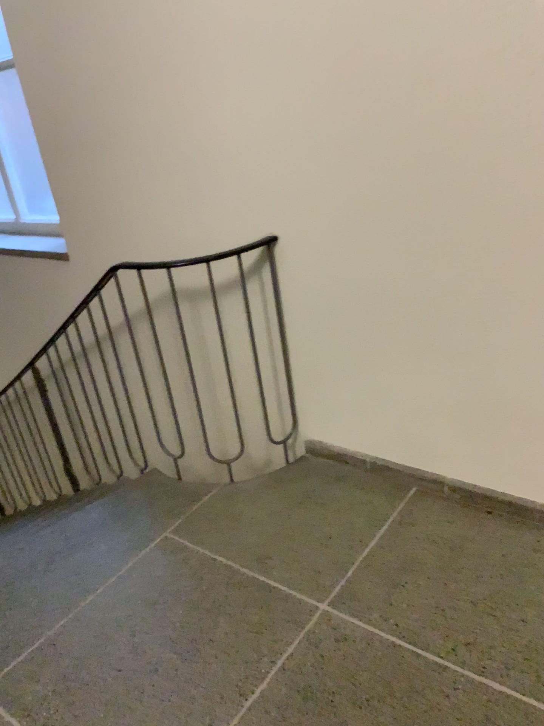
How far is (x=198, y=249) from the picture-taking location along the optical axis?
248 cm

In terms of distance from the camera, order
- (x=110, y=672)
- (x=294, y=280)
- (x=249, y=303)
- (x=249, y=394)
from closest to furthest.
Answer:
(x=110, y=672) < (x=294, y=280) < (x=249, y=303) < (x=249, y=394)

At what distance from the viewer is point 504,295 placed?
1.75 metres

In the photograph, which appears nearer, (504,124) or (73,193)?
(504,124)

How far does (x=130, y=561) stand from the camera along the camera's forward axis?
2057 millimetres

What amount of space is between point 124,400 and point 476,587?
165 centimetres

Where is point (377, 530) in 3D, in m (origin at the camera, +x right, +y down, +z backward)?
(0.35, 0.58, -2.02)

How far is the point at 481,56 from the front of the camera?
1.53 meters

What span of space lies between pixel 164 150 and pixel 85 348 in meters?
1.23

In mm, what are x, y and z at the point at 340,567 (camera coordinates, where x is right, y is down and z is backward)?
(216, 661, -1892)

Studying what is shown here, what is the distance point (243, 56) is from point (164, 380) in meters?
1.31

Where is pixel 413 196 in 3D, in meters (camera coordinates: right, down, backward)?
(0.42, -0.47, -1.80)

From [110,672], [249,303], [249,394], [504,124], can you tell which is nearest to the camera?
[504,124]

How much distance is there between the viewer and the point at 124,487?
100 inches

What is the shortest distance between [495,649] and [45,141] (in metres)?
2.68

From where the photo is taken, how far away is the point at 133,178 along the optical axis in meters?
2.52

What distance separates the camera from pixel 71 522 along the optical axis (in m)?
2.33

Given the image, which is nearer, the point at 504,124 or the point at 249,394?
the point at 504,124

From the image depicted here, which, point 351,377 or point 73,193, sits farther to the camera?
point 73,193

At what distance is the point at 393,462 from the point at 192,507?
77cm

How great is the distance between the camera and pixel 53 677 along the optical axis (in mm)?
1686

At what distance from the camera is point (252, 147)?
2.09 m

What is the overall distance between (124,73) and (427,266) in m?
1.38
